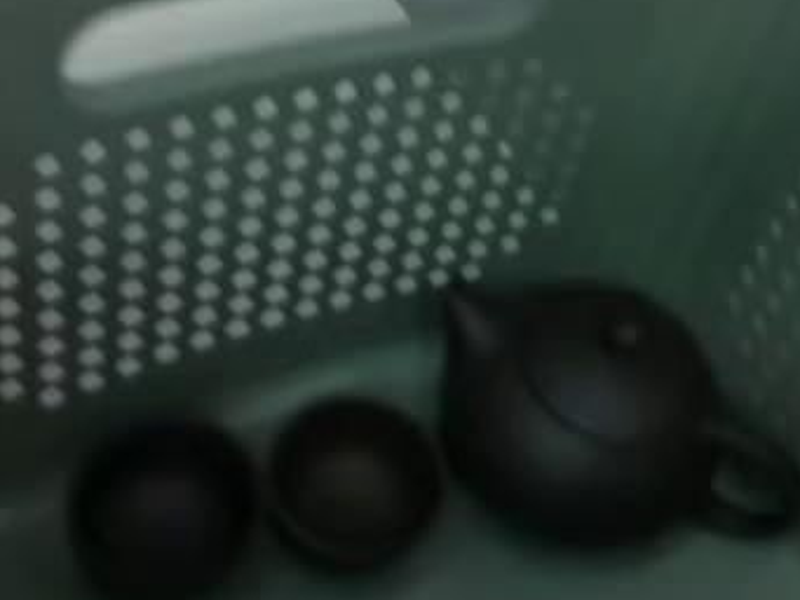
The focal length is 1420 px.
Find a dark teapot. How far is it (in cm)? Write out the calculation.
Position in the image: (592, 434)
Opposite edges: (624, 289), (624, 542)
Size in pixels = 542 - 289 = 253 px
Real size ≈ 6.9 cm
Depth = focal length * real size / size in pixels = 1420 * 6.9 / 253 = 38.7 cm
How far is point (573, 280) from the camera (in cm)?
43.4
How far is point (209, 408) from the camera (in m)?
0.400
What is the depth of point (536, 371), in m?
0.382
